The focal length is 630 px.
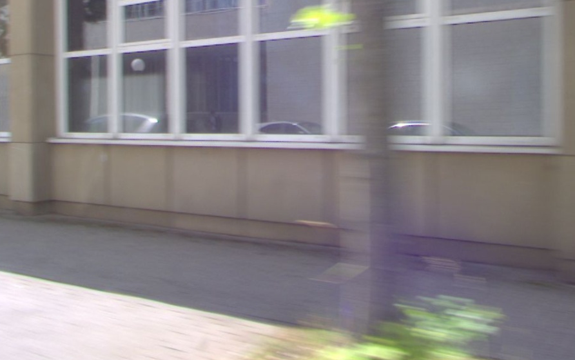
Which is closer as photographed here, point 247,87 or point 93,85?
point 247,87

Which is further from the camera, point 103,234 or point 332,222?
point 103,234

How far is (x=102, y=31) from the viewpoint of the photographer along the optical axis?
10.3 m

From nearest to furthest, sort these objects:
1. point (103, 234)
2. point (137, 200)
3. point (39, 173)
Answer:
point (103, 234) < point (137, 200) < point (39, 173)

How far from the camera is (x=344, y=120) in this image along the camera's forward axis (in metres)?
6.84

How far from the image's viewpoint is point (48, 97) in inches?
368

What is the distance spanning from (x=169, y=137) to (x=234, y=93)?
51.7 inches

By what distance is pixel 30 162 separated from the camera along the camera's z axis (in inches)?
363

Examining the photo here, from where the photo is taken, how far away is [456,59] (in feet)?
20.0

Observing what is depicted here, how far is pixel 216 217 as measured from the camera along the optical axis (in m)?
7.84

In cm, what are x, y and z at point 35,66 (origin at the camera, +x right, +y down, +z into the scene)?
(-366, -158, 914)

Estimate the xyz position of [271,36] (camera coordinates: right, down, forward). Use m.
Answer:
(-0.19, -1.63, 7.37)

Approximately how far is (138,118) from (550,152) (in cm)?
595

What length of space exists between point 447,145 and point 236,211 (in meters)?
2.67

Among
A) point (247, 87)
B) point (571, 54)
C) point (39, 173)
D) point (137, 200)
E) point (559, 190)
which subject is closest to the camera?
point (571, 54)

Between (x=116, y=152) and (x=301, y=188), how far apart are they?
9.84 ft

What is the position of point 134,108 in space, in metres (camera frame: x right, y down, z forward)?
(-2.26, -1.03, 9.38)

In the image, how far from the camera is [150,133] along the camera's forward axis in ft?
30.2

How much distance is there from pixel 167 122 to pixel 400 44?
674 cm

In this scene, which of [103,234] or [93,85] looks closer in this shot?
[103,234]

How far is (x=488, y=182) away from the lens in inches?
233

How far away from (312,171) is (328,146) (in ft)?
1.16

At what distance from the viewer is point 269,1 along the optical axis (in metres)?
8.91
